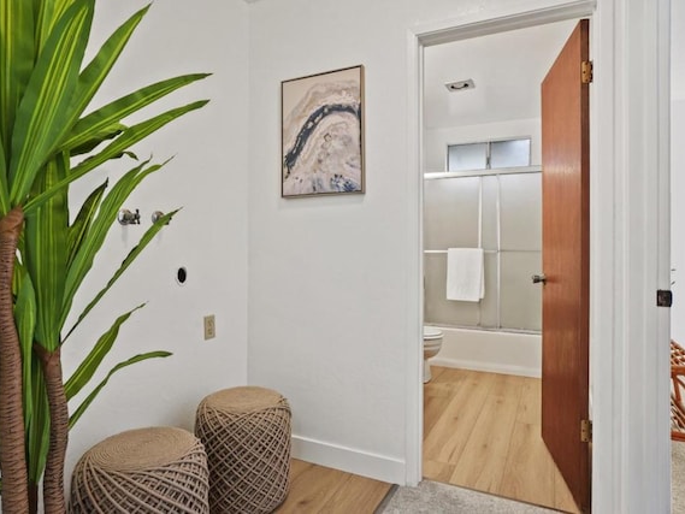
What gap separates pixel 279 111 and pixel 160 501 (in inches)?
72.5

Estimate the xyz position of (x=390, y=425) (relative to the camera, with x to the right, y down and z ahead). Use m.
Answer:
(0.23, 0.80, 1.99)

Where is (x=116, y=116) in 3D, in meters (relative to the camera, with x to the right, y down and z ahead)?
(-0.46, -0.28, 0.84)

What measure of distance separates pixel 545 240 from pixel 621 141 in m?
0.88

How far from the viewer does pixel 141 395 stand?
1729 millimetres

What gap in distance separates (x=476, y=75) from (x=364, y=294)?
2.11 m

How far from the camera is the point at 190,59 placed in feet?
6.42

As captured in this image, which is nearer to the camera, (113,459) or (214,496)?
(113,459)

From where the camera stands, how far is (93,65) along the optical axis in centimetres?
79

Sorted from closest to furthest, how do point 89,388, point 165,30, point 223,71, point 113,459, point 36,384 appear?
point 36,384
point 113,459
point 89,388
point 165,30
point 223,71

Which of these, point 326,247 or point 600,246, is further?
point 326,247

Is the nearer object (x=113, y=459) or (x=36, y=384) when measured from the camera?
(x=36, y=384)

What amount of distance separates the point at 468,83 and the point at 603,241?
2.14m

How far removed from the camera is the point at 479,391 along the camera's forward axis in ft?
10.6

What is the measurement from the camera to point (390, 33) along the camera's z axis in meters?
1.98

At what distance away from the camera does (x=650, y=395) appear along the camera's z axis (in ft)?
4.71

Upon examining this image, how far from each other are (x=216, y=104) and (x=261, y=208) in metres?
0.58

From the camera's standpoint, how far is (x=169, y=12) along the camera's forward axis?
1.84m

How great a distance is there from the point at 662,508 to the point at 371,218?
154cm

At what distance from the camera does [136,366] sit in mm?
1708

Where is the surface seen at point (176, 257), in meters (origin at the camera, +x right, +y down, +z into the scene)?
(-0.75, 0.00, 1.89)

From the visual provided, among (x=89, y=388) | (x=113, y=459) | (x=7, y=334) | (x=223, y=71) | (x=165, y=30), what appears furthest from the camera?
(x=223, y=71)

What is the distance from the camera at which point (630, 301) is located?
1484mm
